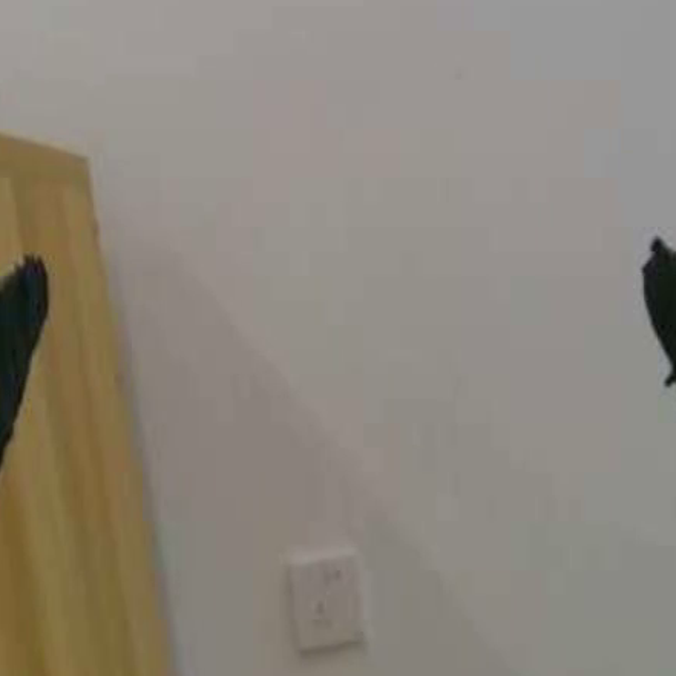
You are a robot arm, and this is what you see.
Edge to edge, the wall socket spans 8.3 cm.
Along the camera's viewing axis, the wall socket is 90.8 cm out.
